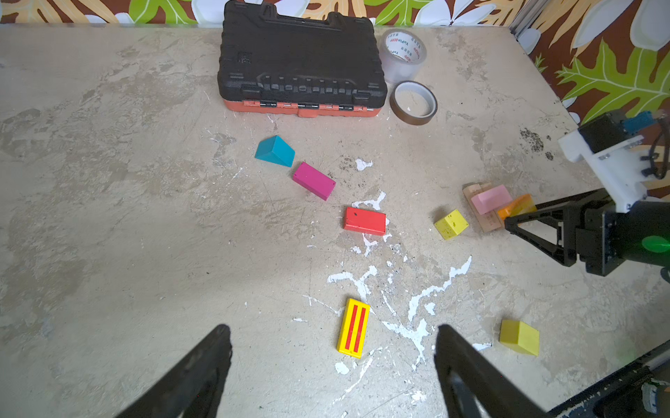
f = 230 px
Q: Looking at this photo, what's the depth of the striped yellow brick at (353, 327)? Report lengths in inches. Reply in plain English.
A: Along the camera's viewing axis, the striped yellow brick at (353, 327) is 11.3 in out.
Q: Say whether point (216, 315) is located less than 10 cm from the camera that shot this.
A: No
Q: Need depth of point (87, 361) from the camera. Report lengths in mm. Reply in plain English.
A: Point (87, 361) lies at roughly 244 mm from the camera.
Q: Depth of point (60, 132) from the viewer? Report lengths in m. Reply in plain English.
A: From where the picture was taken, point (60, 132) is about 0.326 m away.
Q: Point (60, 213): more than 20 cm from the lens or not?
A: Yes
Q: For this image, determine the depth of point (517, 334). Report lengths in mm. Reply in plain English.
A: From where the picture was taken, point (517, 334) is about 305 mm away.
